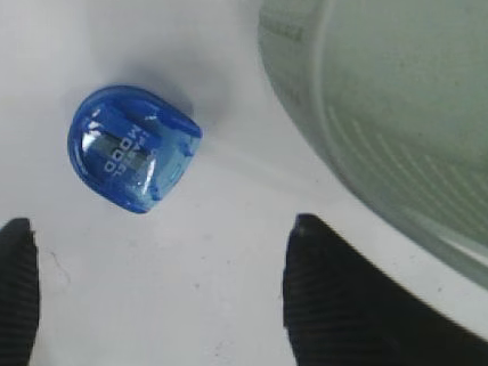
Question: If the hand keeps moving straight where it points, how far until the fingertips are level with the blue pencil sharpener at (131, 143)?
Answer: 5.9 centimeters

